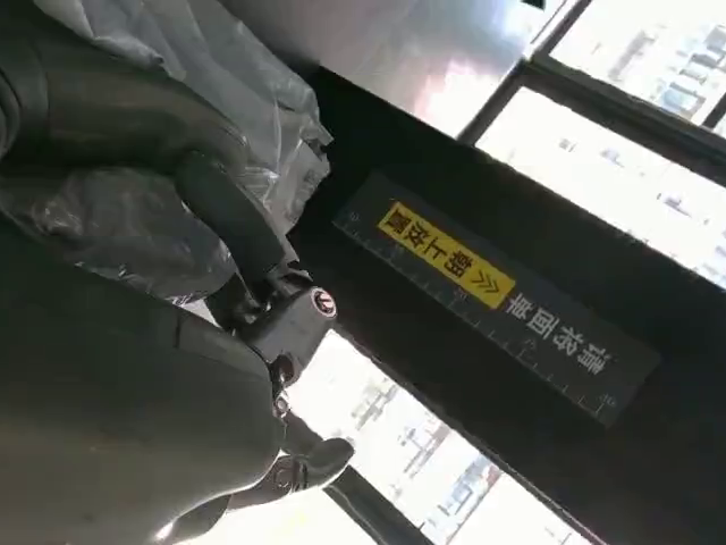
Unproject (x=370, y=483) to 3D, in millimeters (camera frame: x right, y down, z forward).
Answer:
(34, 1093, 2542)

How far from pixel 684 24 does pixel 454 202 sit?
10.269ft

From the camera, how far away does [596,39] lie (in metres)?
2.867

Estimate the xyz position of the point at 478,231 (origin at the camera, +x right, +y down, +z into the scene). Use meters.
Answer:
(0.071, -0.026, 0.311)

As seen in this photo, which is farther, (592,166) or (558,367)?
(592,166)

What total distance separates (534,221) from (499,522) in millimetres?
2483

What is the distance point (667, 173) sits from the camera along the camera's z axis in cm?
261.6

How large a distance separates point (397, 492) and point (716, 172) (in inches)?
91.42

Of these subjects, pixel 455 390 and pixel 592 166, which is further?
pixel 592 166

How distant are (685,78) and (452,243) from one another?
3108 mm

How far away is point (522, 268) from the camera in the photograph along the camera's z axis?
300 mm

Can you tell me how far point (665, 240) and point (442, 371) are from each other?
268.3 cm

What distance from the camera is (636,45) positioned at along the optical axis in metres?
2.814

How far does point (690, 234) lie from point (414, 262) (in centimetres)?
271.9

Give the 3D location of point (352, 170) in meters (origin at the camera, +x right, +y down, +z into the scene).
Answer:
(-0.008, -0.070, 0.339)

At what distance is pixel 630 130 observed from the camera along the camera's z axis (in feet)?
9.124

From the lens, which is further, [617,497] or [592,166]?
[592,166]

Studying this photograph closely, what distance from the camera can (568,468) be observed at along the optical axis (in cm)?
26.9

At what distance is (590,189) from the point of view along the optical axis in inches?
106.01

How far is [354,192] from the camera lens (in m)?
0.335

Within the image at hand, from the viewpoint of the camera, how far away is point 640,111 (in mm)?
2652
